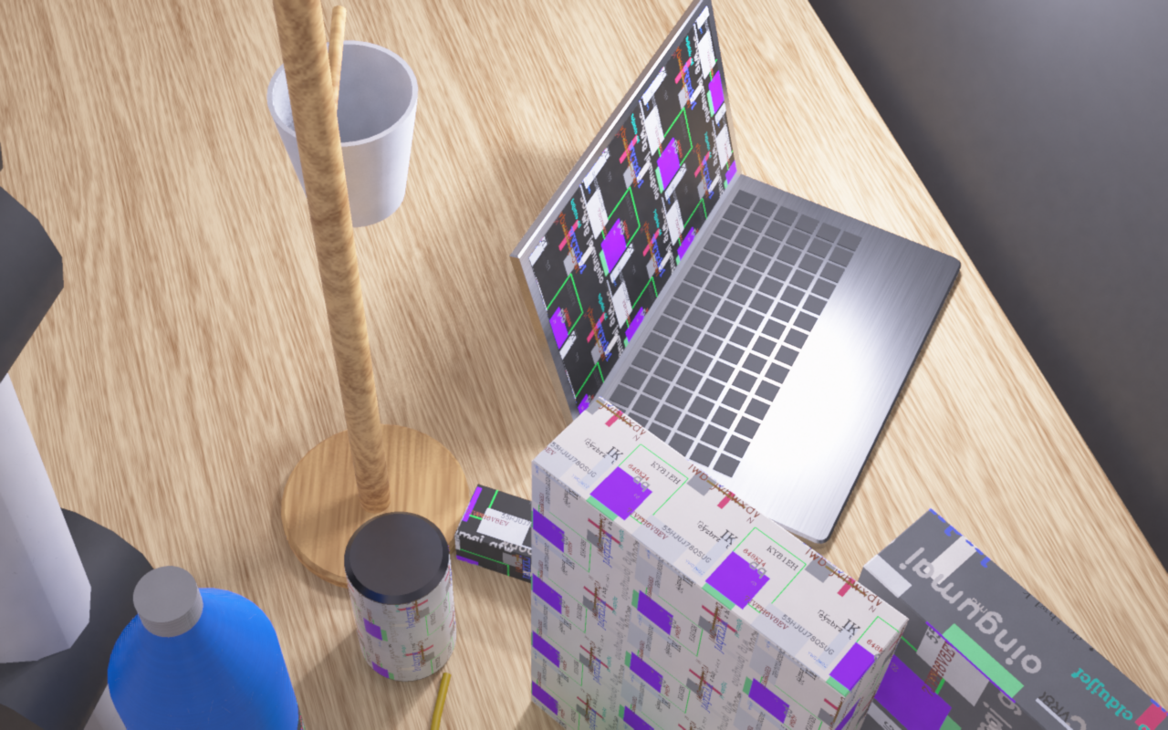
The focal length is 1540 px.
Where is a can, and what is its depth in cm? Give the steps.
Pixel: (401, 595)
Opposite edges: (352, 601), (452, 592)
Span in the image = sqrt((452 - 352)^2 + (601 - 592)^2) = 100 px
Real span ≈ 6.3 cm
Depth = focal length * real span / span in the image = 1540 * 6.3 / 100 = 97.0 cm
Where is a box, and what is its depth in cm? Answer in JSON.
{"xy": [685, 599], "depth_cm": 76.9}
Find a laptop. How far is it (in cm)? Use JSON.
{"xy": [724, 297], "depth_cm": 122.9}
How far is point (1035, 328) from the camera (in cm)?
125.5
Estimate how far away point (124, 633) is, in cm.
78.6
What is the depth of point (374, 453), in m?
1.040
